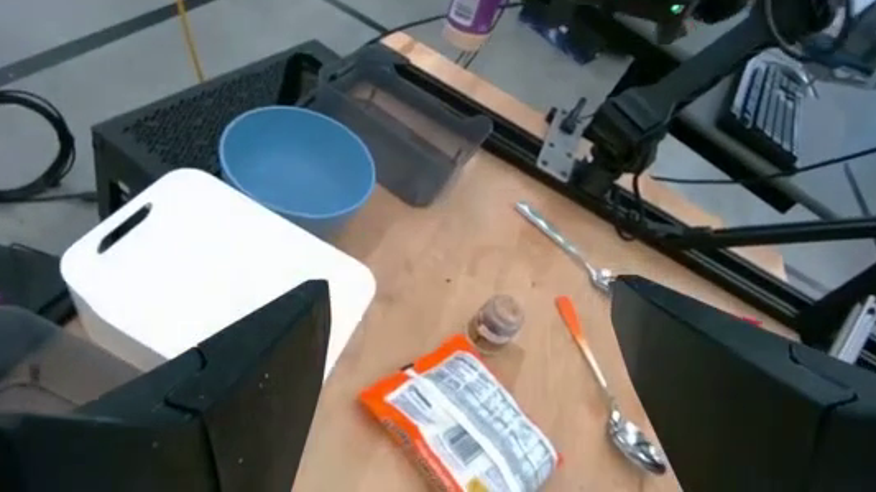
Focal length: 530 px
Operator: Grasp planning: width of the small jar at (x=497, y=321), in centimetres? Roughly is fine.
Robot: 6
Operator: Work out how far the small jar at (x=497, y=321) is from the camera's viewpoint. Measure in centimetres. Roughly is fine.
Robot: 49
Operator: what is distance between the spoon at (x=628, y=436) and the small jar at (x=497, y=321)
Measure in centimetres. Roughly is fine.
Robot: 17
